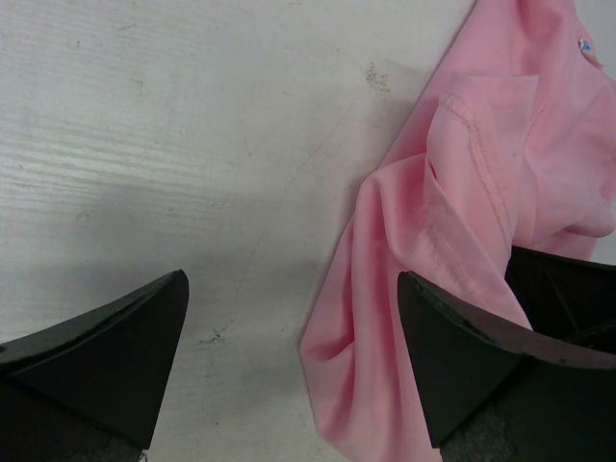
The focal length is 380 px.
> For this photo, is the spot at (283, 81) or the spot at (53, 79) closer to the camera?
the spot at (53, 79)
> For my depth test, please say which of the spot at (371, 48) and the spot at (198, 142) is the farther object.
the spot at (371, 48)
> Need the camera-distance difference: the spot at (436, 84) minus the spot at (294, 61). No need to be exact.
37 mm
> Please report the distance between the lens and the spot at (353, 192). No need to be exact.
220 mm
> How much distance lies between the spot at (283, 81) and the spot at (371, 48), point to point? No need to be exact.
62 mm
